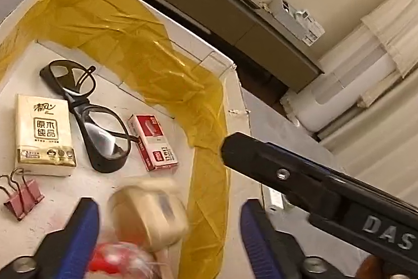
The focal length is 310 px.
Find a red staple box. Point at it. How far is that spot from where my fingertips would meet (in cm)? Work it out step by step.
Where the fingertips would meet: pixel (168, 204), depth ≈ 13.1 cm
Red staple box: pixel (154, 142), depth ≈ 35.6 cm
Ahead = object depth − fingertip depth = 35.6 − 13.1 = 22.5 cm
Right of the fingertips ≈ -1.7 cm
Down from the fingertips ≈ -1.3 cm
Distance = √(ahead² + right² + down²) = √(22.5² + (-1.7)² + (-1.3)²) = 22.6 cm
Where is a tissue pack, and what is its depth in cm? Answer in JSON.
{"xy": [44, 135], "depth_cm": 25.8}
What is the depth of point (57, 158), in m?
0.25
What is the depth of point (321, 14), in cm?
184.5
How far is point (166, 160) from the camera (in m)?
0.35
